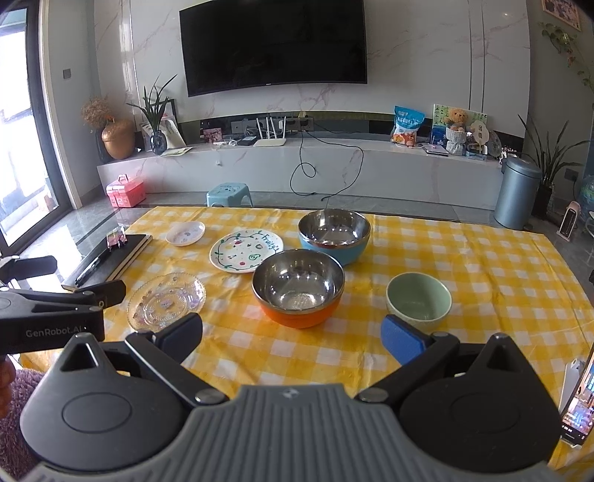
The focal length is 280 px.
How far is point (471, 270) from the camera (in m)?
0.455
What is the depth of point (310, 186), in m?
1.684
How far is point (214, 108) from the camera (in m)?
1.760
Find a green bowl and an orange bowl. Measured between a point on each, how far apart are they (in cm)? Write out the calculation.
Green bowl: at (418, 300), depth ~ 38.8 cm
Orange bowl: at (299, 288), depth ~ 40.6 cm
Offset across the image ~ 18.3 cm
Depth offset = 40.6 - 38.8 = 1.8 cm
Total distance = sqrt(offset across the image**2 + depth offset**2) = sqrt(18.3**2 + 1.8**2) = 18.4 cm
